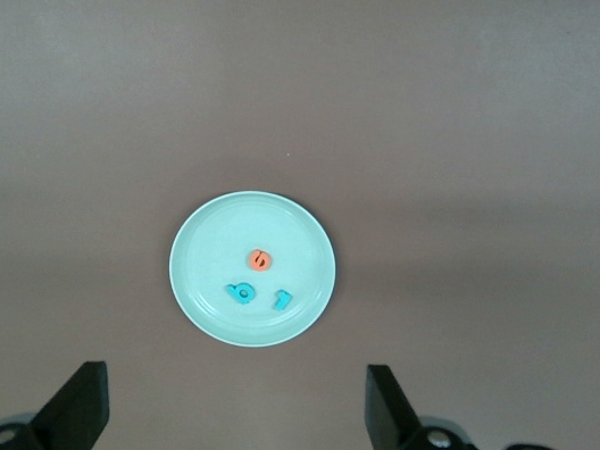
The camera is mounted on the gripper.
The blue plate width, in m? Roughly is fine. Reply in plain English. Probably around 0.20 meters.
